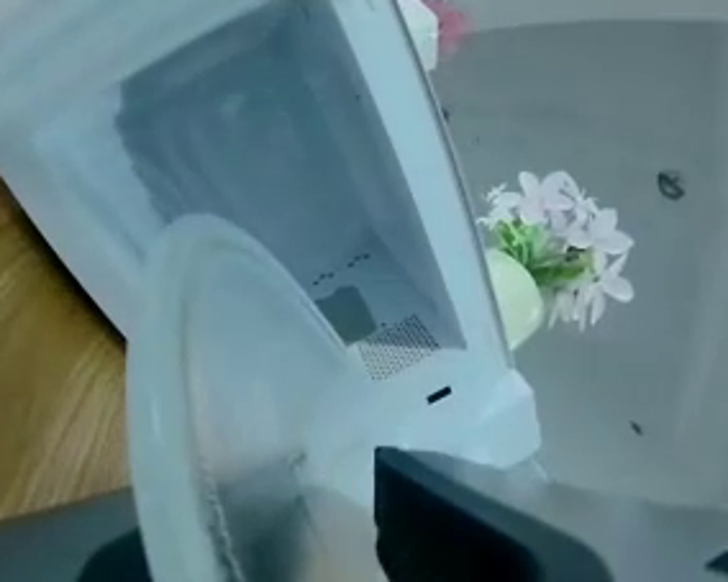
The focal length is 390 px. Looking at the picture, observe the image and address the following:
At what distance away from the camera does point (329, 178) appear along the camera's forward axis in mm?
440

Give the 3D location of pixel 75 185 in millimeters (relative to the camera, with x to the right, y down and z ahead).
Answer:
(-162, -58, 179)

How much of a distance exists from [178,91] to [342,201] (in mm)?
225

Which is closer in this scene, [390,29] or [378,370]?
[390,29]

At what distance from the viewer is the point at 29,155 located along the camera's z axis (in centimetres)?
15.1

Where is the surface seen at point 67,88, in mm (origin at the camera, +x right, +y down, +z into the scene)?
(-136, -92, 135)

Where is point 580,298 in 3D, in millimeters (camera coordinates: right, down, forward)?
(217, 10, 366)

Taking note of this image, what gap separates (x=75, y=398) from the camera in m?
0.175

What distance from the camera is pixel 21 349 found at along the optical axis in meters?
0.151

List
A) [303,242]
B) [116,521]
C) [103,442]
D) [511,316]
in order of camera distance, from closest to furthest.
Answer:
[116,521], [103,442], [511,316], [303,242]

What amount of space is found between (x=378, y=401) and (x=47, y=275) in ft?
0.810

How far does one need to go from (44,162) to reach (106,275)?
71mm

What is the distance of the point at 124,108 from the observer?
10.75 inches

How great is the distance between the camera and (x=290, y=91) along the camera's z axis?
0.382 m

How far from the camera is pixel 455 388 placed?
12.49 inches

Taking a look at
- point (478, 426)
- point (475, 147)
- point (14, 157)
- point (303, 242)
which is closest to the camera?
point (14, 157)

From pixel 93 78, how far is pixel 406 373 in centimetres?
28.4

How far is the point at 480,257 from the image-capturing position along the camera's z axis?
0.260 meters

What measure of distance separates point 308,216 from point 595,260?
318 mm

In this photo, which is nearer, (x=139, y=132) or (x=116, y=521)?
(x=116, y=521)

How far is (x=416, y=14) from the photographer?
233 millimetres

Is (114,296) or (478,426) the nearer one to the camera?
(114,296)

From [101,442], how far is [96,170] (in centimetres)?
17.2
